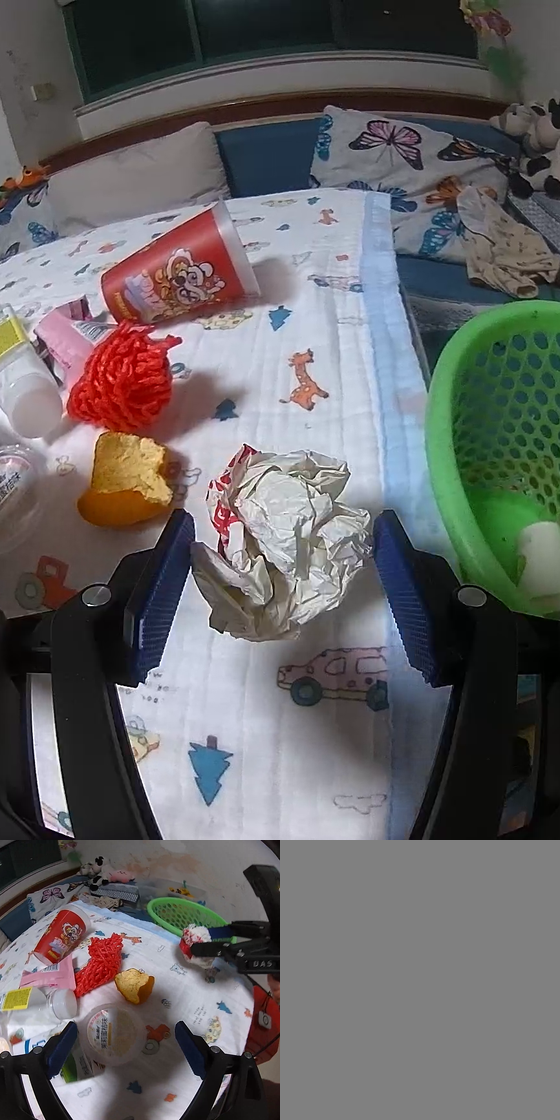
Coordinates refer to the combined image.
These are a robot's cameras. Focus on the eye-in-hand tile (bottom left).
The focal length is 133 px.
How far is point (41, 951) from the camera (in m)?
0.19
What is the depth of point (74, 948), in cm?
26.3
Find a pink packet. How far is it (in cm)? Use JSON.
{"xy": [50, 978], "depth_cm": 18.2}
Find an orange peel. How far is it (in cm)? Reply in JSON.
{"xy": [135, 986], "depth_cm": 16.6}
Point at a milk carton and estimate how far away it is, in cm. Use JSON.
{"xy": [73, 1064], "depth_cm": 10.5}
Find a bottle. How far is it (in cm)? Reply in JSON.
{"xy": [39, 999], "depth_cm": 13.8}
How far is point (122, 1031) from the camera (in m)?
0.14
